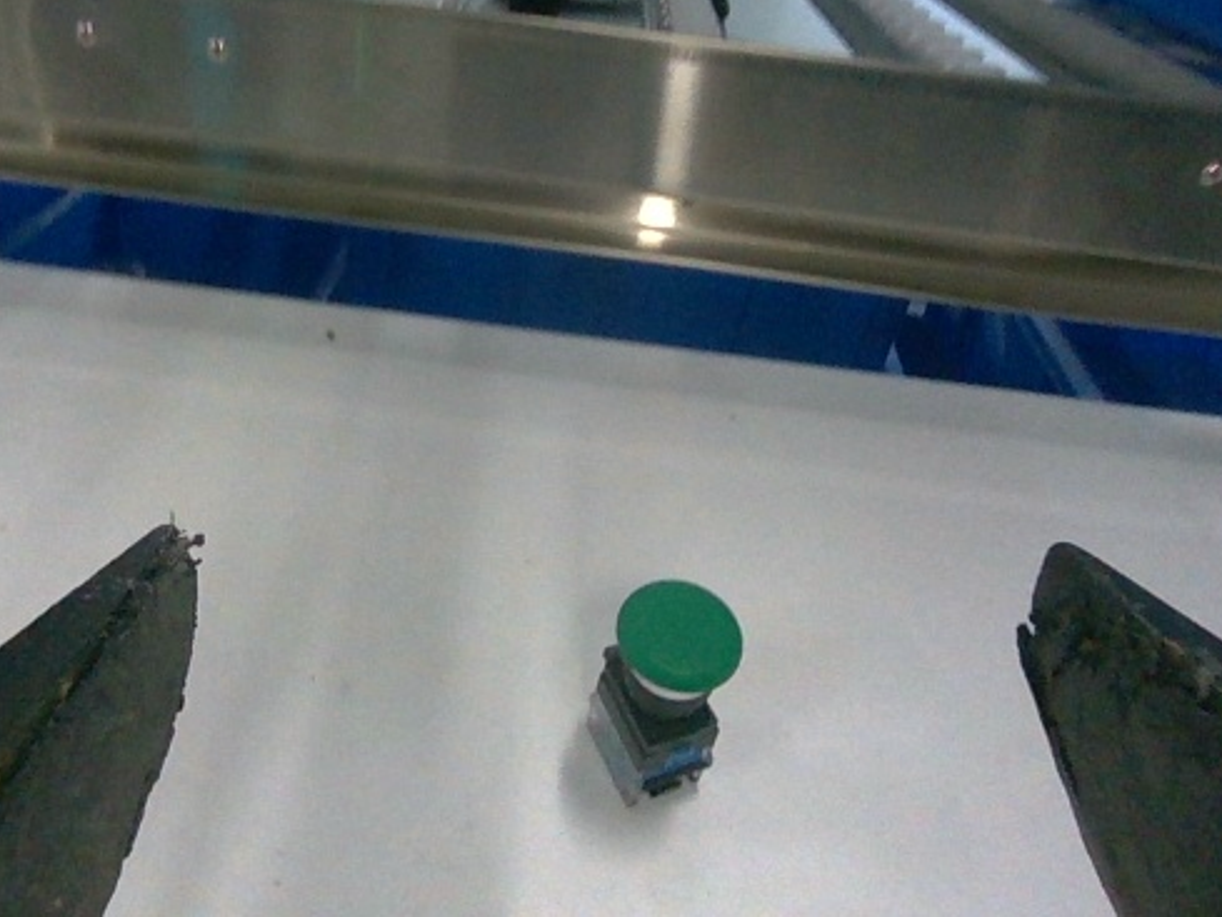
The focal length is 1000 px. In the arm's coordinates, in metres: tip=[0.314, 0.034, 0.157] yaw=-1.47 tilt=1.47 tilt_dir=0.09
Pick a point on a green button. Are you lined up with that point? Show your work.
Green button: pixel (680, 635)
Where the gripper would land if lowered straight down: below the image
Gap right in the image ≈ 0.052 m
Gap up in the image ≈ 0.121 m
Image right, in the arm's axes = (cos(yaw), sin(yaw)) = (cos(-1.47), sin(-1.47)) = (0.101, -0.995)
Image up, in the arm's axes = (-sin(yaw), cos(yaw)) = (0.995, 0.101)
Move = gap right × image right + gap up × image up = 0.052 × (0.101, -0.995) + 0.121 × (0.995, 0.101) = (0.126, -0.040) m
Target = tip + move = (0.314, 0.034) + (0.126, -0.040) = (0.440, -0.006) m
Length of the move = √(0.126² + (-0.040)²) = 0.132 m
Lined up (within 0.02 m)? 0.132 ≥ 0.02, so no
